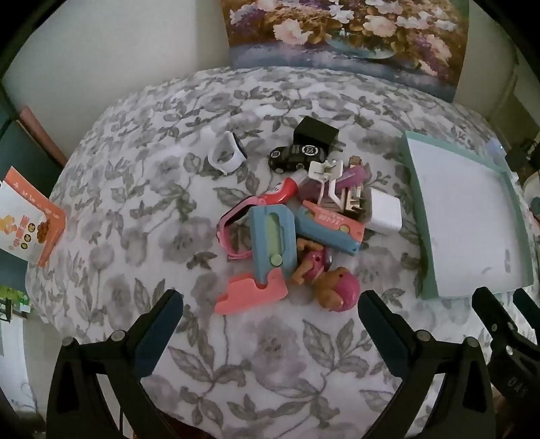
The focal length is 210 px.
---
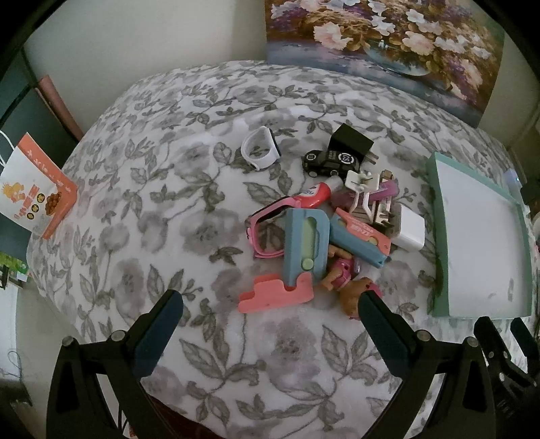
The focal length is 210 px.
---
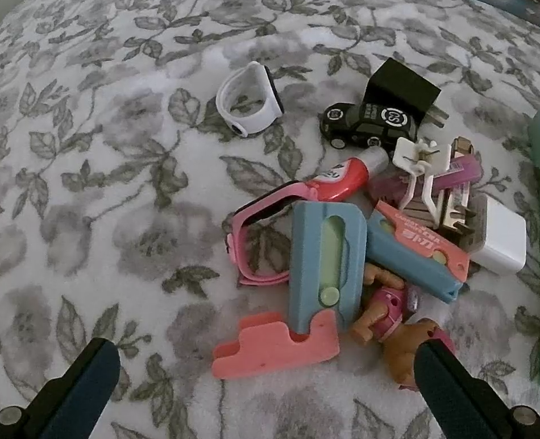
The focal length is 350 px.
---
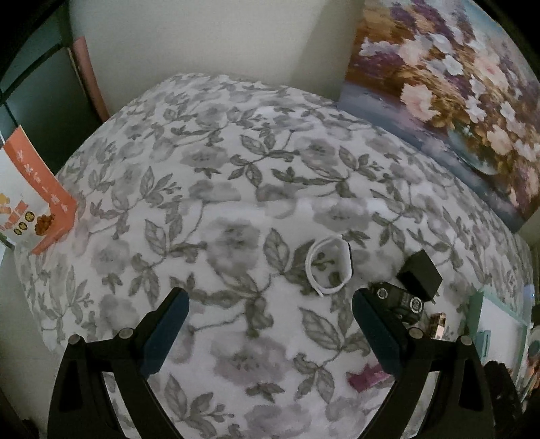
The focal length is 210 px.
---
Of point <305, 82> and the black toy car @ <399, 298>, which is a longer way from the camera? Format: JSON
{"estimate": "point <305, 82>"}
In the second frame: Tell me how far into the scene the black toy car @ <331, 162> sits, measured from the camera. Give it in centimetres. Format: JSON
{"estimate_cm": 22.4}
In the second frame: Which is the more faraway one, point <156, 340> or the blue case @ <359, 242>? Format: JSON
{"estimate": "blue case @ <359, 242>"}
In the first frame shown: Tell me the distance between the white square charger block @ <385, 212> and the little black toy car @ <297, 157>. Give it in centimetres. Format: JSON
{"estimate_cm": 11.6}
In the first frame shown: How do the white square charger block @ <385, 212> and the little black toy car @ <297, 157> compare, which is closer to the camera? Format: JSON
{"estimate": "white square charger block"}
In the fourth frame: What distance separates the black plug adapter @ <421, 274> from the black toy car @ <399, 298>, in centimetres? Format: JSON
{"estimate_cm": 4.0}
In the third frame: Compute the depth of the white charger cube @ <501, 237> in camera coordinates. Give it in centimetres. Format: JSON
{"estimate_cm": 18.2}
